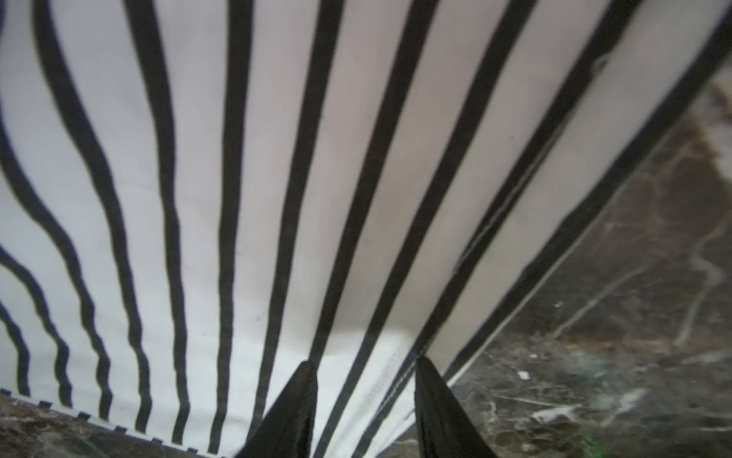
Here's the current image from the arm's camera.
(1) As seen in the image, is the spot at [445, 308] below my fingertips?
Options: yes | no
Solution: no
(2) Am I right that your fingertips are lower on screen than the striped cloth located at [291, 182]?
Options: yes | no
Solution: yes
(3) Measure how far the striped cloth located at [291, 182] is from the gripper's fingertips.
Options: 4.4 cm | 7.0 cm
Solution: 7.0 cm
